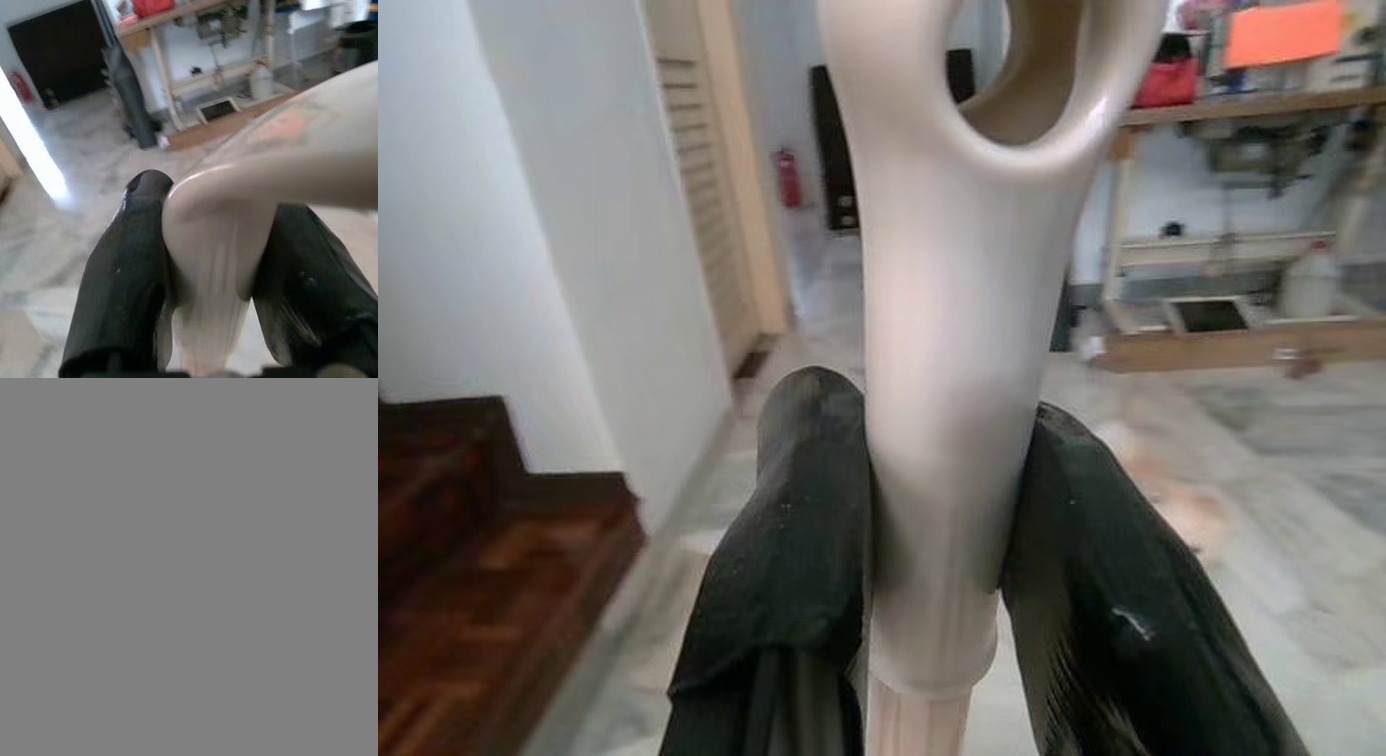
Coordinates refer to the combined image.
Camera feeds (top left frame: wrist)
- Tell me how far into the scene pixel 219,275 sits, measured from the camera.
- roughly 67 millimeters
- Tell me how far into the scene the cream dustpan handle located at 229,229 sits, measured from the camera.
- roughly 60 millimeters
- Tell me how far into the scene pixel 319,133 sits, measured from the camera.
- roughly 62 millimeters
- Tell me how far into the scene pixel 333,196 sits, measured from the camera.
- roughly 63 millimeters
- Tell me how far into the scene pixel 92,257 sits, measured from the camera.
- roughly 65 millimeters
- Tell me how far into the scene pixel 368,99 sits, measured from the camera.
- roughly 61 millimeters
